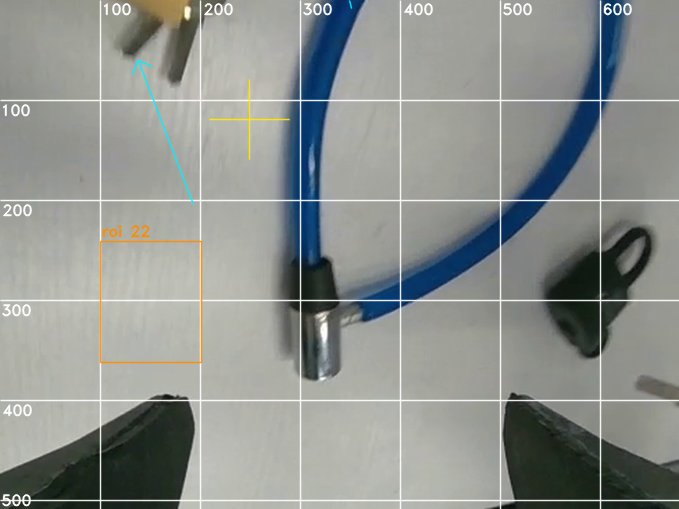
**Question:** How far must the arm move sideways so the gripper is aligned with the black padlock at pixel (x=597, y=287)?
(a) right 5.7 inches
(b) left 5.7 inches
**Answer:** a

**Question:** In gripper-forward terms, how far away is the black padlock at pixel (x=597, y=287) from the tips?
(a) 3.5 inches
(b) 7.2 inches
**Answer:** b

